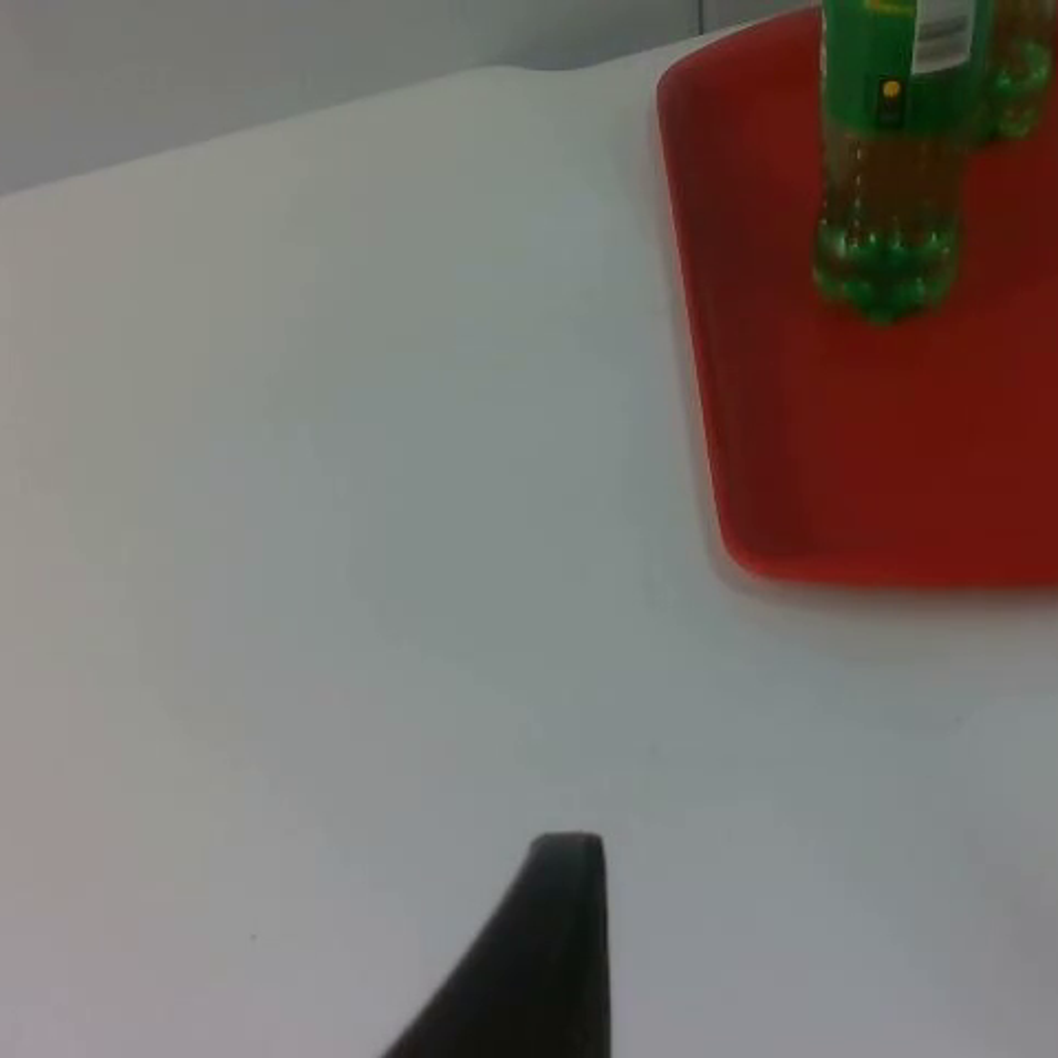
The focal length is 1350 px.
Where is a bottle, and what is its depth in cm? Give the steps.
Position in the image: (904, 60)
Edges: (824, 157), (963, 161)
Span in pixels = sqrt((963 - 824)^2 + (161 - 157)^2) = 139 px
Real span ≈ 5.4 cm
Depth = focal length * real span / span in pixels = 1350 * 5.4 / 139 = 52.4 cm
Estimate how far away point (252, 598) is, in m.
0.509
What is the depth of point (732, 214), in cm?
63.6
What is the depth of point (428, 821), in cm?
44.4
